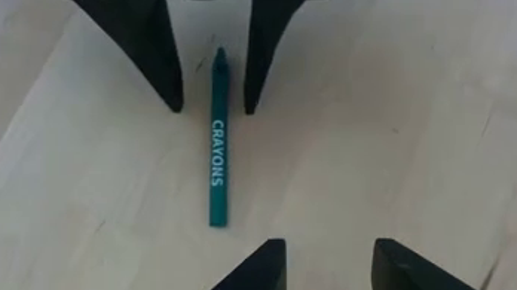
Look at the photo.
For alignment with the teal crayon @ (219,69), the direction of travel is left.
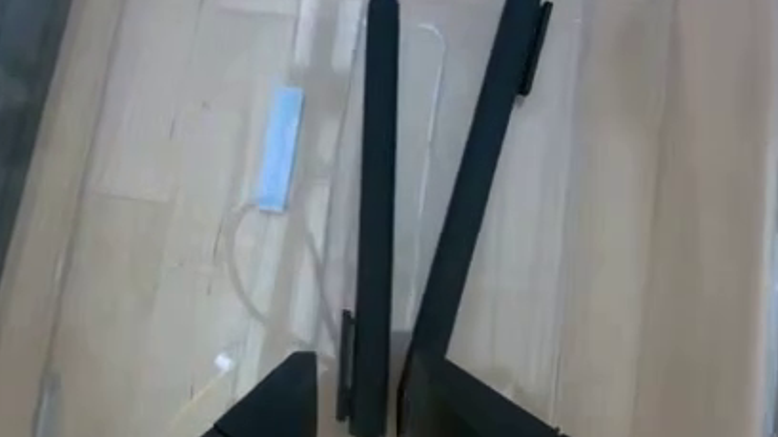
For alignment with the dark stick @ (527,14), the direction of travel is right.
